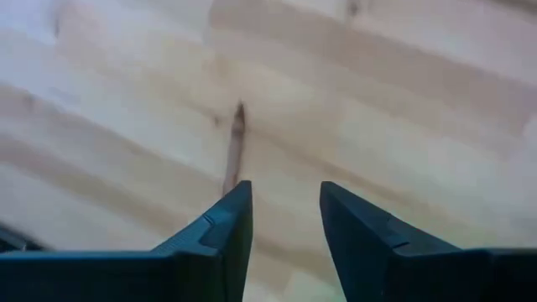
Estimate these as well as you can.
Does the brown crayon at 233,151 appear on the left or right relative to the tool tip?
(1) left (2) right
(1)
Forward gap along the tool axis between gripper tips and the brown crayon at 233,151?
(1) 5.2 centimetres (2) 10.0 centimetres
(2)
